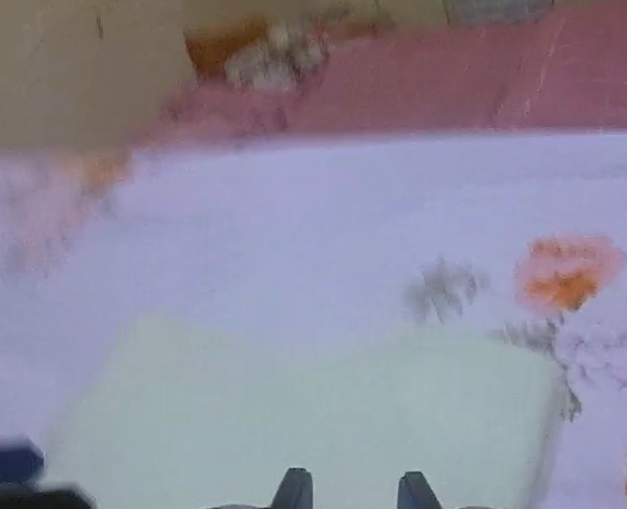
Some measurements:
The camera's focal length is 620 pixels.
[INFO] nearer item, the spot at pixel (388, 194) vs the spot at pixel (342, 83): the spot at pixel (388, 194)
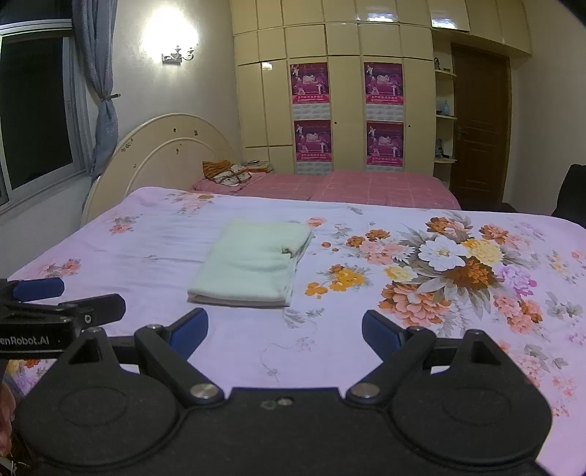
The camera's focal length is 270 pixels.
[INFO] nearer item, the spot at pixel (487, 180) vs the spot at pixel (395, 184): the spot at pixel (395, 184)
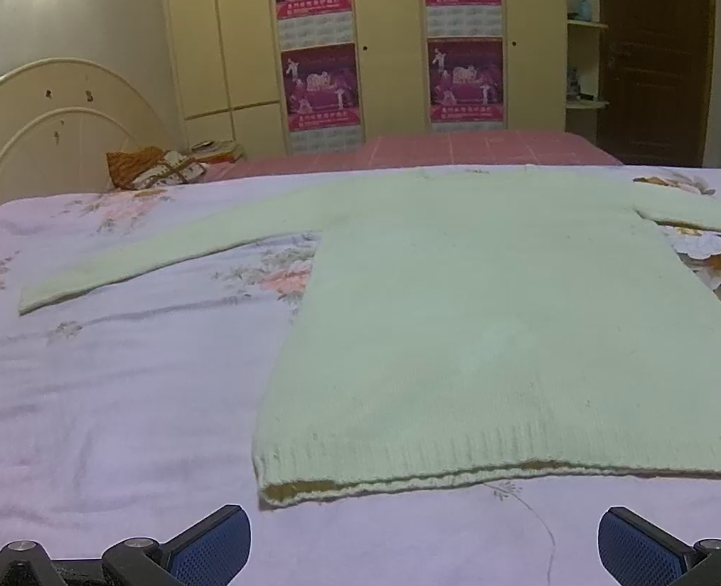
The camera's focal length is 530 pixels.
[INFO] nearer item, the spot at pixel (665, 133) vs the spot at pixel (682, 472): the spot at pixel (682, 472)
